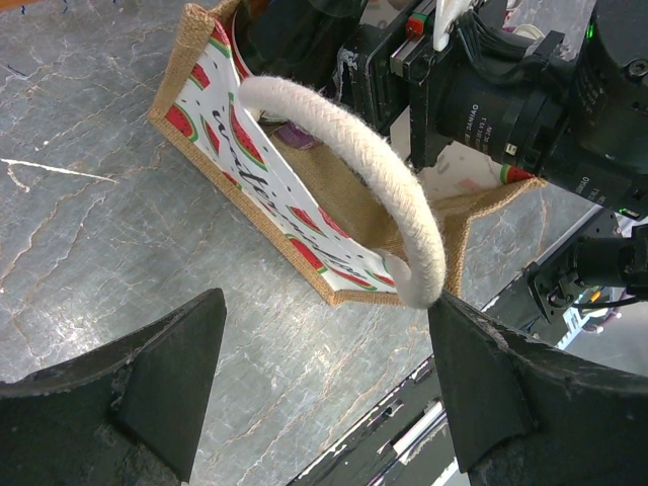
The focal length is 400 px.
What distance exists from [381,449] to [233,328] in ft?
0.642

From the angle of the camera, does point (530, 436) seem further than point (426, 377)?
No

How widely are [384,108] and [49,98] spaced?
0.775 ft

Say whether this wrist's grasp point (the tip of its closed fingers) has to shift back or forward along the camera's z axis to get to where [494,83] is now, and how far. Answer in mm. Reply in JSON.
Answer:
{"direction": "forward", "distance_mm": 33}

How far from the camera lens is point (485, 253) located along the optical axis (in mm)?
456

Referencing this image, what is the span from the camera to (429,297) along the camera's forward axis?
5.01 inches

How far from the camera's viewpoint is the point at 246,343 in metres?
0.330

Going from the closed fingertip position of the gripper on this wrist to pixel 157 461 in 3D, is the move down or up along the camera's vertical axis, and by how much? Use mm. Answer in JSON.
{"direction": "down", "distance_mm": 31}

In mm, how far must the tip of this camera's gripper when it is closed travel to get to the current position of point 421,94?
103

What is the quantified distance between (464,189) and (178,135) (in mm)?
211

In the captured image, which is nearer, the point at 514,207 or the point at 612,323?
the point at 514,207

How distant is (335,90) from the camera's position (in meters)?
0.221

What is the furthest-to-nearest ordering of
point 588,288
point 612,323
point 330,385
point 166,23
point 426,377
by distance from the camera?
point 612,323 → point 588,288 → point 426,377 → point 330,385 → point 166,23

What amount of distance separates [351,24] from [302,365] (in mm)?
272

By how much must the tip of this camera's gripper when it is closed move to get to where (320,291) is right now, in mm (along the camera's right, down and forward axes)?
(-6, 23, 196)

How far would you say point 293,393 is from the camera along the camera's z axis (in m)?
0.347

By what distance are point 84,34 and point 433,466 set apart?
19.56 inches

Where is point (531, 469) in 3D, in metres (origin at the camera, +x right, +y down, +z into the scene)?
(0.038, 0.043, 0.074)

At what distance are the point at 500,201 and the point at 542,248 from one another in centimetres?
29.9

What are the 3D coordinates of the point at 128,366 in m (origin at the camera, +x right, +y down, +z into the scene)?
(-0.041, 0.025, 0.079)

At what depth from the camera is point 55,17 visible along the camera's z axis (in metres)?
0.274

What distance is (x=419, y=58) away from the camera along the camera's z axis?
17.2cm

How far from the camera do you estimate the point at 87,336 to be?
279mm

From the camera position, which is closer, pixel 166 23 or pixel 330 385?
pixel 166 23

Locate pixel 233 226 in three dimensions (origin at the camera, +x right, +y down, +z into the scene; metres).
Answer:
(-0.080, -0.013, 0.327)

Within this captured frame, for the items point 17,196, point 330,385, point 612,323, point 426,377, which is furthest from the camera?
point 612,323

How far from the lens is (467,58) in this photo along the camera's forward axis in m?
0.187
